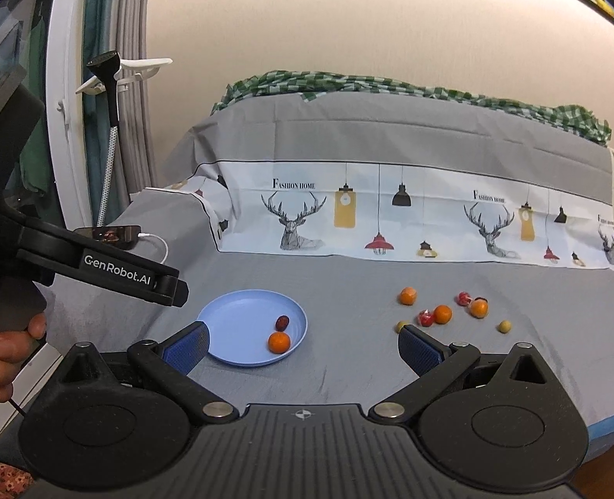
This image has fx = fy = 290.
Does pixel (191, 167) lie beyond 0.4 m of the camera? Reply YES or NO. -> YES
Need depth of pixel (81, 321) from the camera. -> I'd say 0.313 m.
depth from camera for pixel (317, 15) -> Maybe 0.780 m.
Please tell me the depth of pixel (442, 112) as seen from the camera. -> Maybe 0.741 m.
Give me the depth of pixel (95, 405). -> Looks like 0.047 m.
Judging from the image, how far is pixel (500, 335) from pixel (191, 167)? -> About 0.992 m apart.
Report the depth value at pixel (500, 335). -> About 0.453 m from the camera.
